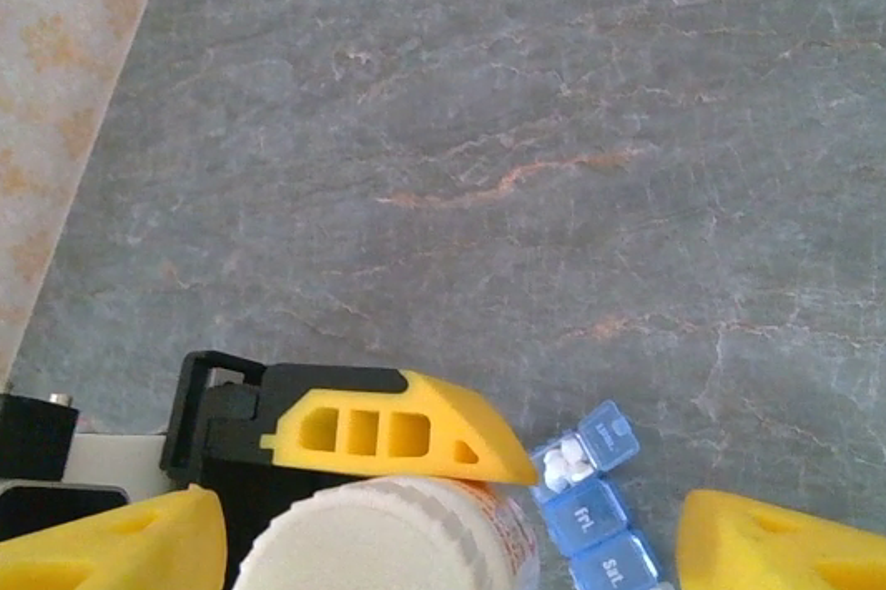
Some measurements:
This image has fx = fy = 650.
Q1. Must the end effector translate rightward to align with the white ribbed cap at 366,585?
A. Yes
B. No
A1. B

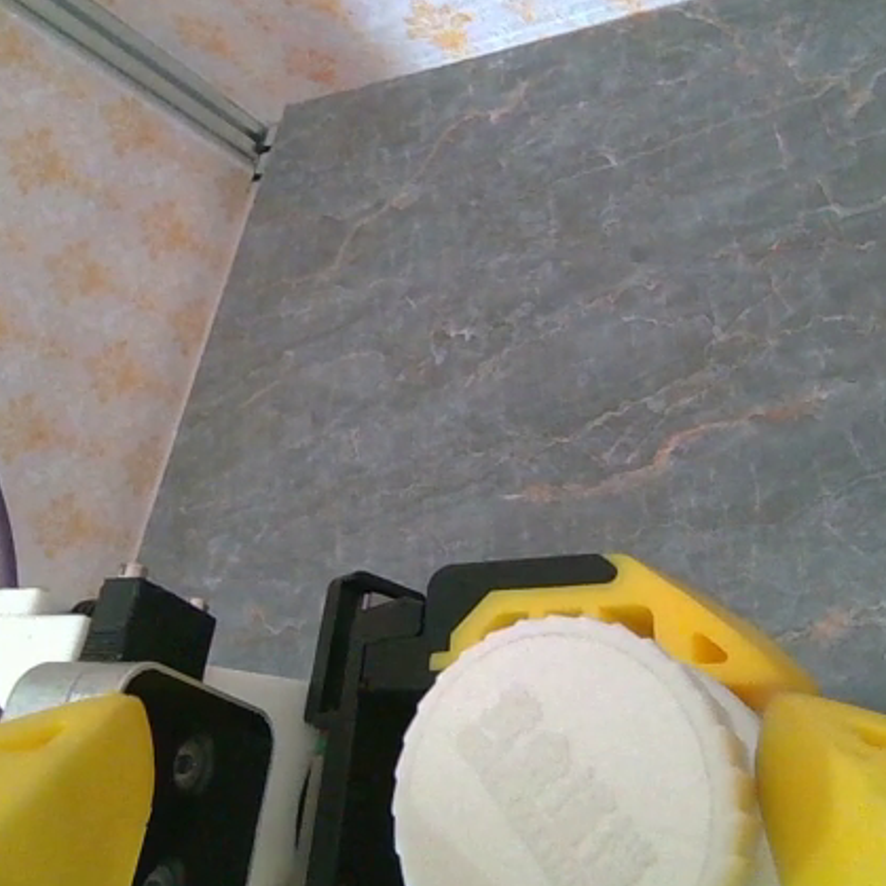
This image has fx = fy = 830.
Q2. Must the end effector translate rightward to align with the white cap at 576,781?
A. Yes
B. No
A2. A

